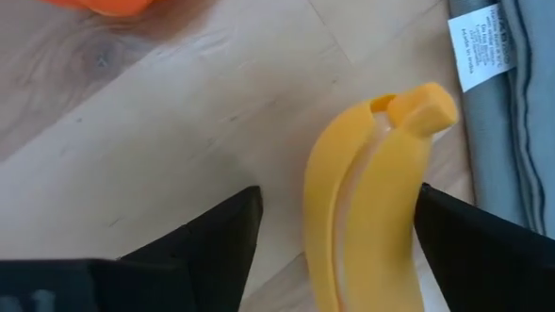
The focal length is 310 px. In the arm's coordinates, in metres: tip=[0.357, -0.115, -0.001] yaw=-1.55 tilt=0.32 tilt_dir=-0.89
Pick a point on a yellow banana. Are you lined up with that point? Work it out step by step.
Yellow banana: at (370, 204)
Where the gripper would land: (332, 198)
Offset right in the image ≈ 0.002 m
Offset up in the image ≈ 0.007 m
Image right, in the arm's axes = (cos(yaw), sin(yaw)) = (cos(-1.55), sin(-1.55)) = (0.021, -1.000)
Image up, in the arm's axes = (-sin(yaw), cos(yaw)) = (1.000, 0.021)
Move = offset right × image right + offset up × image up = 0.002 × (0.021, -1.000) + 0.007 × (1.000, 0.021) = (0.007, -0.002) m
New position = tip + move = (0.357, -0.115) + (0.007, -0.002) = (0.364, -0.117) m
Distance to move = √(0.007² + (-0.002)²) = 0.007 m
Lined up (within 0.02 m)? 0.007 < 0.02, so yes
